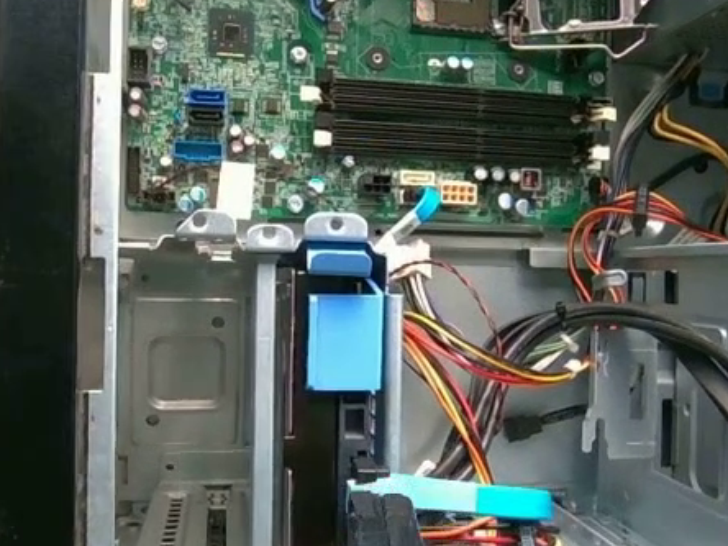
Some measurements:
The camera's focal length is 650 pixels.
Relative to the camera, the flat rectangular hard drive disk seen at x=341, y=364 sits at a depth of 0.18 metres.
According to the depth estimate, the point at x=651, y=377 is 0.31 metres from the camera.
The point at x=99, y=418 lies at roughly 0.16 metres from the camera.
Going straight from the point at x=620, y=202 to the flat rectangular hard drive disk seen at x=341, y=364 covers 0.21 metres.
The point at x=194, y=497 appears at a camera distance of 0.30 metres.
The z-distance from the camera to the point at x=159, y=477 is 0.32 metres.
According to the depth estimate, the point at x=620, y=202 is 0.33 metres from the camera.
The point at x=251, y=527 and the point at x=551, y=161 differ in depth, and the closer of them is the point at x=251, y=527.
